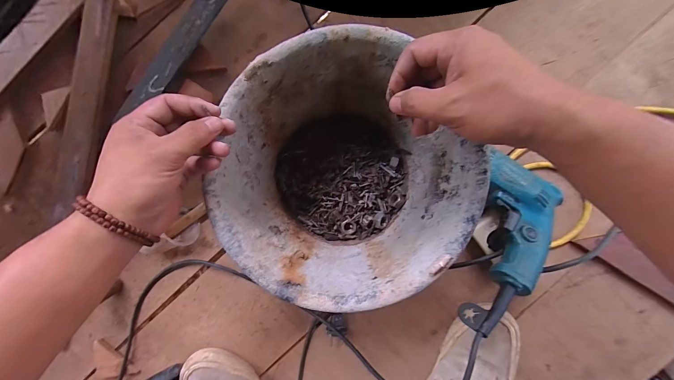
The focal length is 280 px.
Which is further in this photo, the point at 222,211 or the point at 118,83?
the point at 118,83

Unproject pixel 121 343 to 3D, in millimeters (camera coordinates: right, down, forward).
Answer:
(-387, 274, 510)

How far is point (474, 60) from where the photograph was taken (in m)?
0.19

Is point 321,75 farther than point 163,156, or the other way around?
point 321,75

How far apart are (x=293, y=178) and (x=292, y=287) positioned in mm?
190

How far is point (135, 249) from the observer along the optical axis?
9.13 inches

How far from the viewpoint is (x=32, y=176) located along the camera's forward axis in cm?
51.9

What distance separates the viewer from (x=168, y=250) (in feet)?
1.63

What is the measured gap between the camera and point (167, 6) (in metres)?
0.50

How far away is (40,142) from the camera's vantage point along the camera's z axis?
51.4cm

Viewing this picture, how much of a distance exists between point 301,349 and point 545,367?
0.38 meters

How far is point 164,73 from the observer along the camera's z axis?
0.48 meters

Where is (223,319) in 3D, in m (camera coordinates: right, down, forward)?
(-0.196, 0.223, 0.492)

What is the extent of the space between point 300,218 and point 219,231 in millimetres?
189

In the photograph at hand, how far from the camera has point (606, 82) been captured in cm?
45.4

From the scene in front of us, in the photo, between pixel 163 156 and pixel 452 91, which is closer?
pixel 452 91

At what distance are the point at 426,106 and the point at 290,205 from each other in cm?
28.6

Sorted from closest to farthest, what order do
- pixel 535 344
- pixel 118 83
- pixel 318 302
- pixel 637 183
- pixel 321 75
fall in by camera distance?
pixel 637 183
pixel 318 302
pixel 321 75
pixel 535 344
pixel 118 83

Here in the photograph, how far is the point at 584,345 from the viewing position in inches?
17.37

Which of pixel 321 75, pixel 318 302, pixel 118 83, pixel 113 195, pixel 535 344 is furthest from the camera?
pixel 118 83

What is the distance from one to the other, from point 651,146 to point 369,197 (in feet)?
1.03

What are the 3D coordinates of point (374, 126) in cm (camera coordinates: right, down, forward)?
(5.8, -9.7, 43.7)

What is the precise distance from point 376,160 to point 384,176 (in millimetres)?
28
